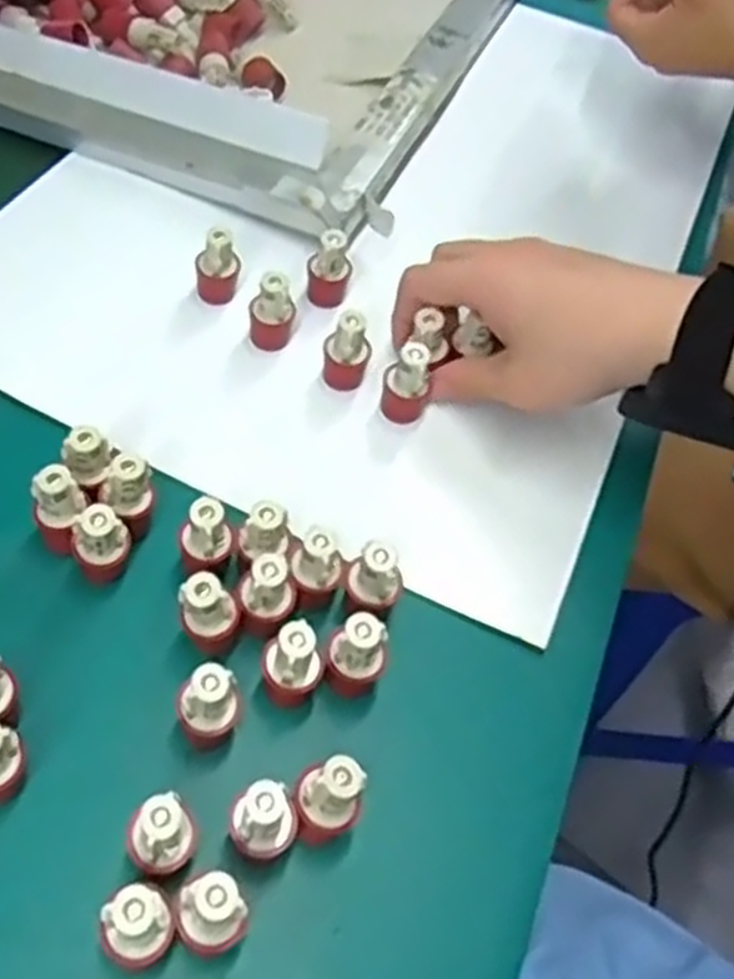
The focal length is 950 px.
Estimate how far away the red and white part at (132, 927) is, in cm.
30.8
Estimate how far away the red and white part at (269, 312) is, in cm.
47.9
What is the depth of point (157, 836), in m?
0.315
